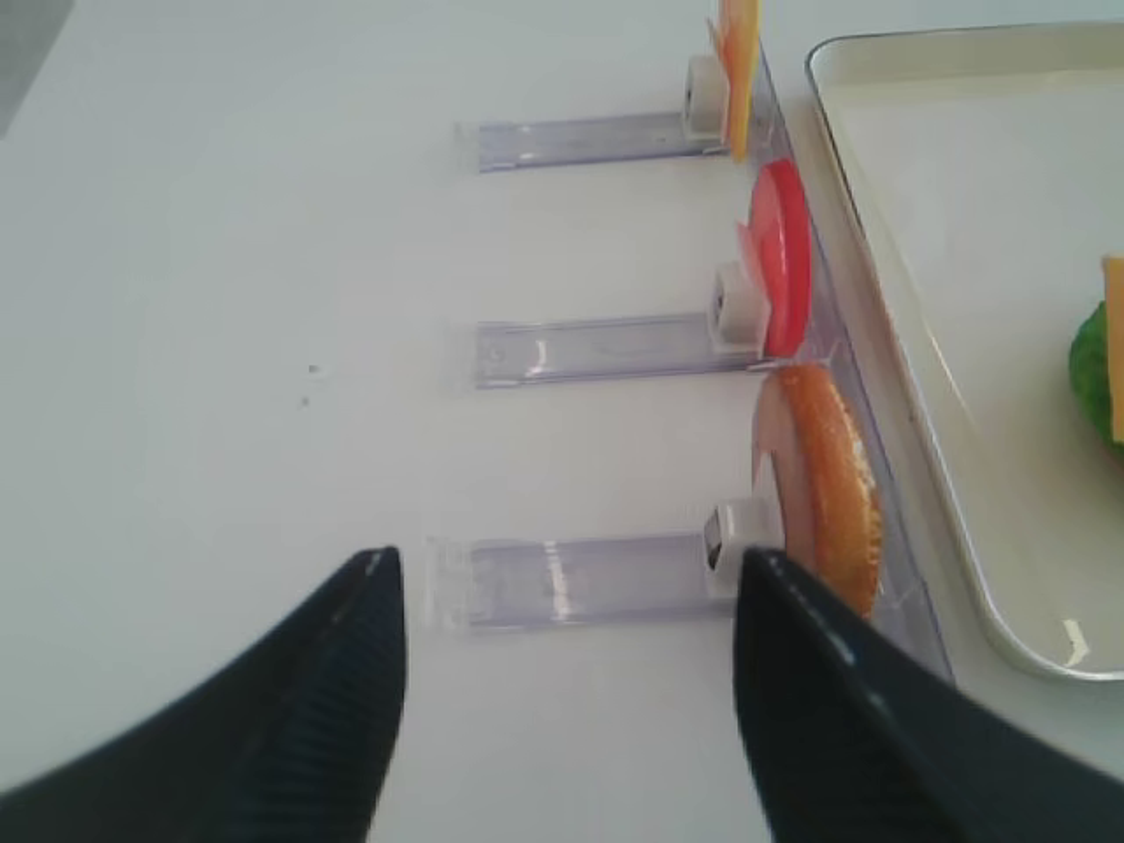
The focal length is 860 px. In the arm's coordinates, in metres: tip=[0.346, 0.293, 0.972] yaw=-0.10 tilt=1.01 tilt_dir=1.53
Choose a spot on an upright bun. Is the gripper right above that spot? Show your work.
Upright bun: at (826, 483)
Spot straight below the gripper: (622, 831)
Error right in the picture ≈ 0.064 m
Error up in the picture ≈ 0.072 m
Picture right, in the arm's axes = (cos(yaw), sin(yaw)) = (cos(-0.10), sin(-0.10)) = (0.995, -0.100)
Picture up, in the arm's axes = (-sin(yaw), cos(yaw)) = (0.100, 0.995)
Move = error right * picture right + error up * picture up = 0.064 * (0.995, -0.100) + 0.072 * (0.100, 0.995) = (0.071, 0.065) m
Goal = tip + move = (0.346, 0.293) + (0.071, 0.065) = (0.417, 0.358) m
Length of the move = sqrt(0.071^2 + 0.065^2) = 0.096 m
Lined up (within 0.02 m)? 0.096 >= 0.02, so no
